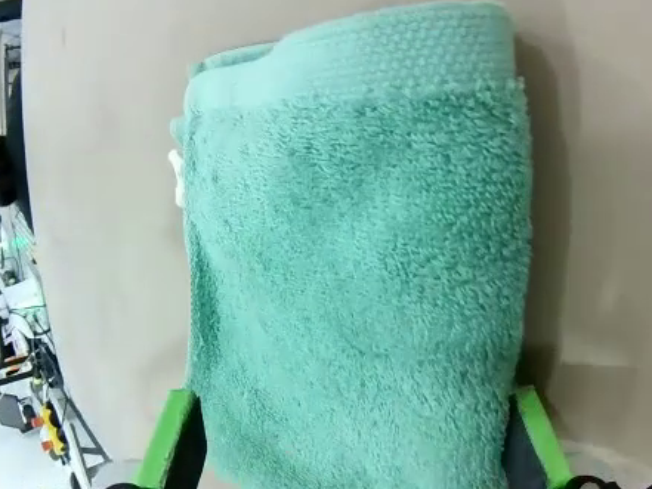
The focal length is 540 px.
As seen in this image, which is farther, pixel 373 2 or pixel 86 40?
pixel 86 40

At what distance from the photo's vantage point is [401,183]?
0.400ft

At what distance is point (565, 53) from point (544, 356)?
0.081 m

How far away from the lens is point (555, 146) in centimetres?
12.5

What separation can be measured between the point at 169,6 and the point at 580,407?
268 mm

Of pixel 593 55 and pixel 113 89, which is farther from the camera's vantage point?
pixel 113 89

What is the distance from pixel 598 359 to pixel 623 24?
8.4cm

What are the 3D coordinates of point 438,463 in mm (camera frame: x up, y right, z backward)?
(-57, 29, -131)

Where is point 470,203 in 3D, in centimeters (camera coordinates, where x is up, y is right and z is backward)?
(0.9, 3.1, -11.2)

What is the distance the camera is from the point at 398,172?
12.1 cm

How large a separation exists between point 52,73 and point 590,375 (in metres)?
0.538

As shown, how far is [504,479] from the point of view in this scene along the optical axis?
12.5 centimetres

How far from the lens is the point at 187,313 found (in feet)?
1.019

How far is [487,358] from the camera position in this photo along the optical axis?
0.123 m

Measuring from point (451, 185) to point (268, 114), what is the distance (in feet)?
0.223

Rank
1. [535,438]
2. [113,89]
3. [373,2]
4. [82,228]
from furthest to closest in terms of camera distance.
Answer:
[82,228], [113,89], [373,2], [535,438]

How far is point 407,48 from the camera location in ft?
0.363

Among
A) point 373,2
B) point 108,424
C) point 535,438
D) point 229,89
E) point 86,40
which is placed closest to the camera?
point 535,438

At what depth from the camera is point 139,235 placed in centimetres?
34.8

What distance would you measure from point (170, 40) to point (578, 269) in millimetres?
234

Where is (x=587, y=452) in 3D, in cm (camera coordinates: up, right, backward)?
(-5.8, 7.3, -13.0)

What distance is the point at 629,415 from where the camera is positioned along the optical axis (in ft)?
0.394

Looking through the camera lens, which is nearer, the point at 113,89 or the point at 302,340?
the point at 302,340
